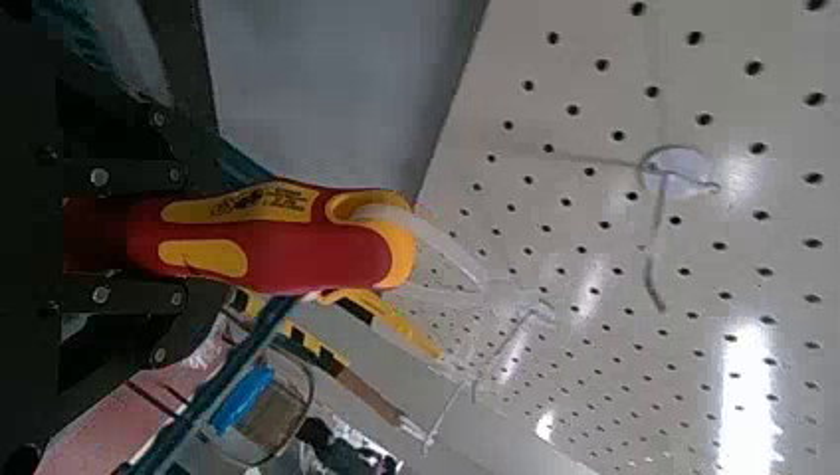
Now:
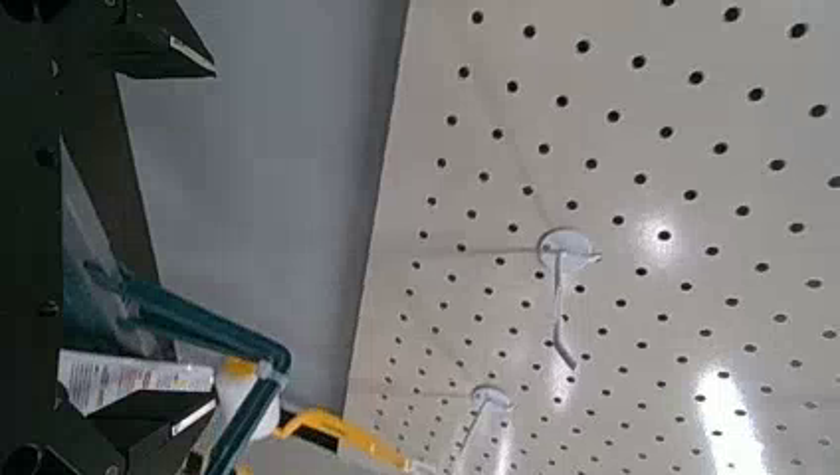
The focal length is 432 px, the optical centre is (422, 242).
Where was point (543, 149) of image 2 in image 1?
[694, 38]
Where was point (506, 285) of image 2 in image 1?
[588, 200]
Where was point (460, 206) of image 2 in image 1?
[561, 98]
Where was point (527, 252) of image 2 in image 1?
[627, 167]
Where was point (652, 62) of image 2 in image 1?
out of view
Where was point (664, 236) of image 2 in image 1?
[811, 179]
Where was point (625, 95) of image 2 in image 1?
out of view
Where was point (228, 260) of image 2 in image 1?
[289, 118]
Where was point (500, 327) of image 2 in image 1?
[568, 243]
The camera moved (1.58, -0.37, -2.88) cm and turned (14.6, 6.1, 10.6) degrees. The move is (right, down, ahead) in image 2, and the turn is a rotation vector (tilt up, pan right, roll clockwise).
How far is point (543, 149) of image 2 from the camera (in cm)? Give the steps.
In image 1: (694, 38)
Lens distortion: small
Corrected for the turn = (694, 38) rotated by (-14.6, -6.1, -10.6) degrees = (587, 132)
Disparity in x = 587 - 543 = 44 px
Pixels from centre = 587 - 422 = 165 px
Depth = (focal length * move right - pixels from centre * move ahead) / disparity = (432 * 1.58 - 165 * (-2.88)) / 44 = (682.56 - (-475.2)) / 44 = 1157.76 / 44 = 26.3 cm
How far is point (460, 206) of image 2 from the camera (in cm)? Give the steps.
In image 1: (561, 98)
Lens distortion: small
Corrected for the turn = (561, 98) rotated by (-14.6, -6.1, -10.6) degrees = (489, 198)
Disparity in x = 489 - 460 = 29 px
Pixels from centre = 489 - 422 = 67 px
Depth = (focal length * move right - pixels from centre * move ahead) / disparity = (432 * 1.58 - 67 * (-2.88)) / 29 = (682.56 - (-192.96)) / 29 = 875.52 / 29 = 30.2 cm
